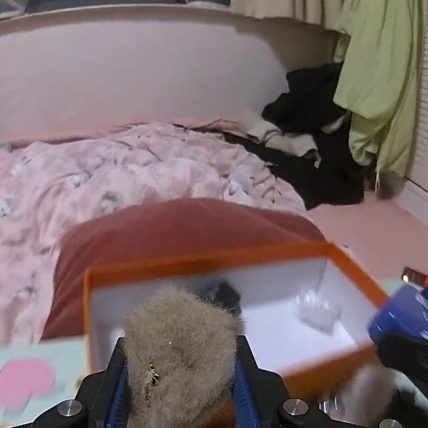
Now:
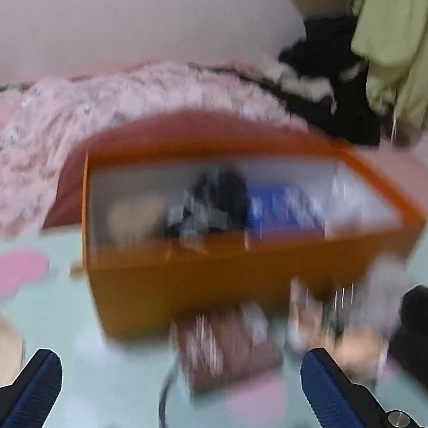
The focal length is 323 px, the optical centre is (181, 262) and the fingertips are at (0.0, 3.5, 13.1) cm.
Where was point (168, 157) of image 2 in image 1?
[165, 276]
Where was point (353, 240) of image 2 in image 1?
[340, 360]
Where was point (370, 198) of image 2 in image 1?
[354, 300]
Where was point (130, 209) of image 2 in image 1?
[131, 328]
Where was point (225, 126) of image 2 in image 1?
[216, 223]
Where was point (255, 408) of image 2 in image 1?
out of view
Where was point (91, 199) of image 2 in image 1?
[93, 317]
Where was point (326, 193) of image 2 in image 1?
[314, 296]
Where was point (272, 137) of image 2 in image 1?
[261, 238]
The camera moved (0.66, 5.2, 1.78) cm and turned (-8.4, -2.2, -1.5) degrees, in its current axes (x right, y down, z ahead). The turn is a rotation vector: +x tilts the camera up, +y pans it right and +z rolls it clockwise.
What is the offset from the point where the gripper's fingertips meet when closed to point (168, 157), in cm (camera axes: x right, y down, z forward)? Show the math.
Match in image 1: (165, 276)
Lens distortion: small
Corrected for the turn = (165, 276) rotated by (8.4, 2.2, 1.5) degrees = (178, 228)
Parallax in y = 228 - 157 = 71 px
Pixels from centre = 228 - 262 = -34 px
Depth = (focal length · move down - pixels from centre · move ahead) / parallax = (323 · 5.2 - (-34) · 1.78) / 71 = (1679.6 - (-60.52)) / 71 = 1740.12 / 71 = 24.5 cm
Right of the camera ≈ -1.0 cm
Down from the camera ≈ -8.3 cm
From the fingertips = (right, down, depth) - fingertips = (-1.0, -8.3, 24.5) - (0.0, 3.5, 13.1) = (-1.0, -11.8, 11.4) cm
Between the fingers? no
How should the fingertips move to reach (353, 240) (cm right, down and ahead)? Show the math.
Match in image 1: (340, 360)
Lens distortion: too large to triangulate
Depth by eye ≈ 16.6 cm
Right of the camera ≈ 9.9 cm
Down from the camera ≈ -1.3 cm
From the fingertips = (right, down, depth) - fingertips = (9.9, -1.3, 16.6) - (0.0, 3.5, 13.1) = (9.9, -4.8, 3.5) cm
Between the fingers? no
